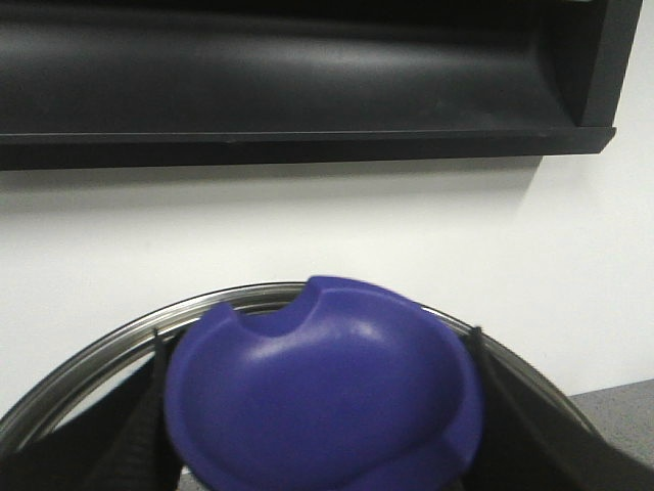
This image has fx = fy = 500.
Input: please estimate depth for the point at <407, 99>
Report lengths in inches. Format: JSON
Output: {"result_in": 14.9}
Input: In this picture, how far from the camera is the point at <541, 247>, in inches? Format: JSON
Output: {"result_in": 20.2}
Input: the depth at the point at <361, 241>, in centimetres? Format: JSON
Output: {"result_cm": 45.1}
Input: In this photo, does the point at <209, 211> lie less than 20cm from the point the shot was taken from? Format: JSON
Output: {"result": false}
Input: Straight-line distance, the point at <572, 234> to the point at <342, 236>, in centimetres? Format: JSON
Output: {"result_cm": 24.9}
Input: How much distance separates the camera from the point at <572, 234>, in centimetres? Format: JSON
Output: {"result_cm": 52.0}
